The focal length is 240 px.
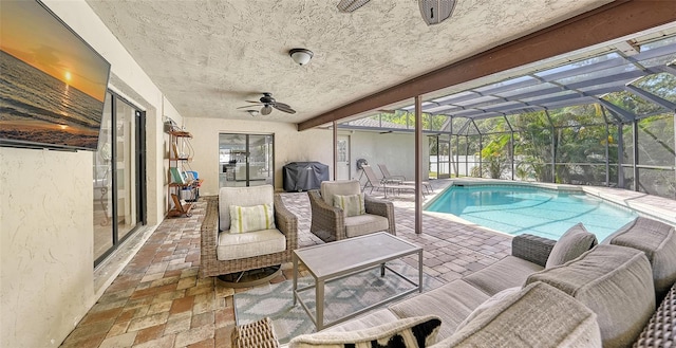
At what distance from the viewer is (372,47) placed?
8.97ft

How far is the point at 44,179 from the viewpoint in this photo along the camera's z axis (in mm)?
1518

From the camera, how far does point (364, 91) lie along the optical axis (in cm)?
464

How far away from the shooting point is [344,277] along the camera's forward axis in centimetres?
246

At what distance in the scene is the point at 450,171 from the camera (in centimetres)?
1234

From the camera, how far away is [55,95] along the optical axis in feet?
4.47

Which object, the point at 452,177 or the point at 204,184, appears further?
the point at 452,177

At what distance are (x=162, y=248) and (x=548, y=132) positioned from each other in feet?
41.6

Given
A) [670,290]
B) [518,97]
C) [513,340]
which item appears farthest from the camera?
[518,97]

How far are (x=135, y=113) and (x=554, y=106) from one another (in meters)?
11.3

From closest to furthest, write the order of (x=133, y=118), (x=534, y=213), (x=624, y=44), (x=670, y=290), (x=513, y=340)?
1. (x=513, y=340)
2. (x=670, y=290)
3. (x=624, y=44)
4. (x=133, y=118)
5. (x=534, y=213)

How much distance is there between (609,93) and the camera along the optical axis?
6.83 metres

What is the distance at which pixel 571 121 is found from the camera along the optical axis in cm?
902

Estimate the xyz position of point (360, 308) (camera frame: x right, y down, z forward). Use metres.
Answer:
(0.19, 1.11, 2.02)

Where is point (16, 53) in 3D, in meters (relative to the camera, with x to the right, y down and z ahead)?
(-1.45, -0.54, 1.10)

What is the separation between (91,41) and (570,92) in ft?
31.7

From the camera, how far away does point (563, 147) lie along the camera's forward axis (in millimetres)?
9266

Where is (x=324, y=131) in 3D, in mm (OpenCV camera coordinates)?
(-504, -1613, 9344)

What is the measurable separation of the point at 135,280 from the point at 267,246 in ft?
4.49

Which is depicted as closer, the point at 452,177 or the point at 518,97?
the point at 518,97

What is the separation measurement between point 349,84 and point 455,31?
2.02m

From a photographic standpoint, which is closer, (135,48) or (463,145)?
(135,48)

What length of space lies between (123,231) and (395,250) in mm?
3685
